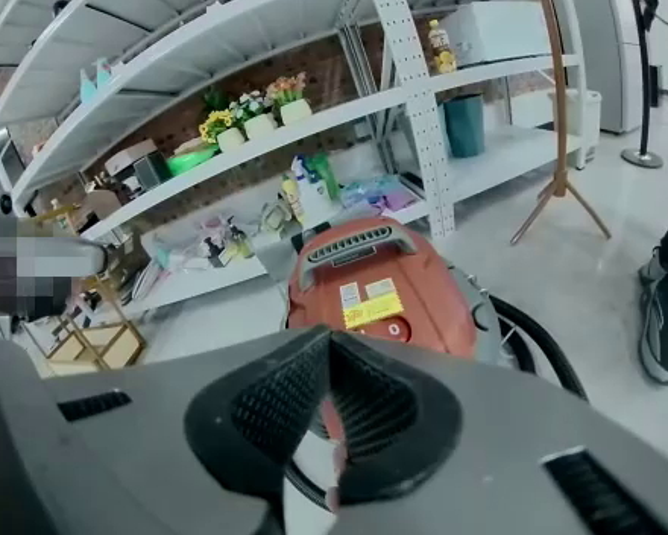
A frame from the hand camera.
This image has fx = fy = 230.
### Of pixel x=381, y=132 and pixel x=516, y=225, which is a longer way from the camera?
Pixel x=381, y=132 is further away.

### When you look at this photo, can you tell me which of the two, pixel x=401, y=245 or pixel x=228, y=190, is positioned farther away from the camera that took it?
Pixel x=228, y=190 is further away.

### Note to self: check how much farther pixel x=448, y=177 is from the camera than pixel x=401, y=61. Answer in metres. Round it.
Depth difference is 0.25 m.

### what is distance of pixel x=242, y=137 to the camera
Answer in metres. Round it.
Pixel x=242, y=137 sits about 0.86 m away.

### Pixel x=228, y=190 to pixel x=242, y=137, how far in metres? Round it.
Approximately 0.55 m.

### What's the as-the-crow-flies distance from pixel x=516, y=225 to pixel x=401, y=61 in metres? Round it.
The distance is about 0.76 m.

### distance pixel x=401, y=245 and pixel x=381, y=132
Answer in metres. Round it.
Estimated: 1.08 m.

